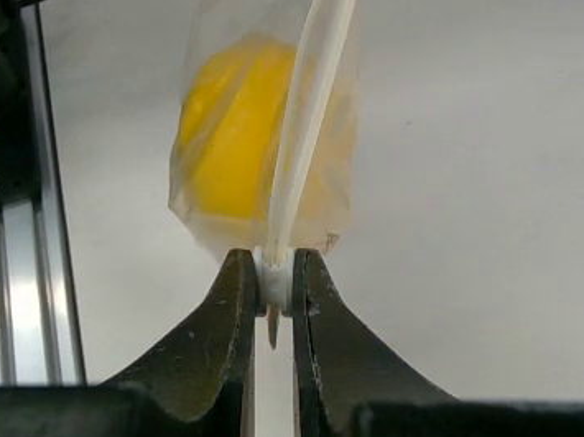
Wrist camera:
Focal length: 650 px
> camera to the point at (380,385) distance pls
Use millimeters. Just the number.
77
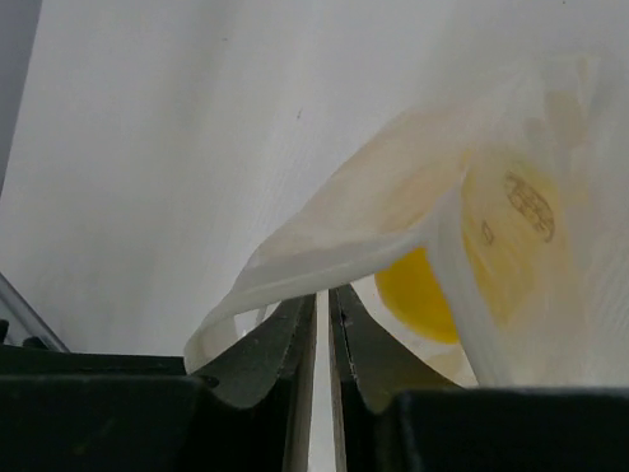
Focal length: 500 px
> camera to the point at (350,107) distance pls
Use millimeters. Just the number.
278
